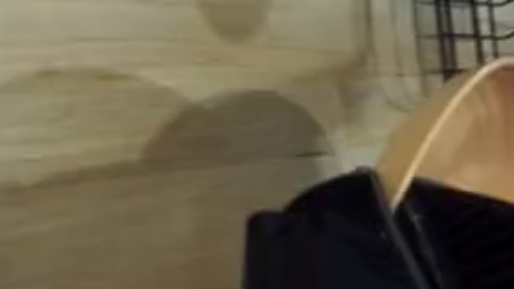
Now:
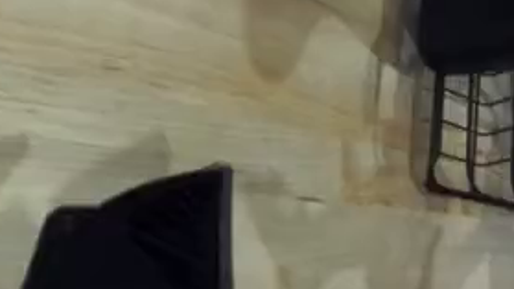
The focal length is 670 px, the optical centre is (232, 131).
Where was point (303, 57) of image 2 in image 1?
[272, 6]
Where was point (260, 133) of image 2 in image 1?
[239, 99]
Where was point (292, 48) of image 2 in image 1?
[256, 0]
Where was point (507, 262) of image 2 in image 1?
out of view
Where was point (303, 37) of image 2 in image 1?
out of view
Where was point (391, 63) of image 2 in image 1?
out of view
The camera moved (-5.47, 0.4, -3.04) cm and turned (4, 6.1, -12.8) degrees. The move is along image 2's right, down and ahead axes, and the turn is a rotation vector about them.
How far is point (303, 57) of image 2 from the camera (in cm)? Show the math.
Match in image 1: (272, 6)
Lens distortion: small
With the camera's turn undone = (272, 6) rotated by (-4, -6.1, 12.8) degrees = (222, 58)
Shift in x = 222 - 303 = -81 px
Pixels from centre = 222 - 232 = -10 px
Depth = (focal length × move right - pixels from centre × move ahead) / shift = (670 × (-5.47) - (-10) × (-3.04)) / (-81) = (-3664.9 - 30.4) / (-81) = -3695.3 / (-81) = 45.6 cm
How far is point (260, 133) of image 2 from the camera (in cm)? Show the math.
Match in image 1: (239, 99)
Lens distortion: small
With the camera's turn undone = (239, 99) rotated by (-4, -6.1, 12.8) degrees = (170, 140)
Shift in x = 170 - 260 = -90 px
Pixels from centre = 170 - 232 = -62 px
Depth = (focal length × move right - pixels from centre × move ahead) / shift = (670 × (-5.47) - (-62) × (-3.04)) / (-90) = (-3664.9 - 188.48) / (-90) = -3853.38 / (-90) = 42.8 cm
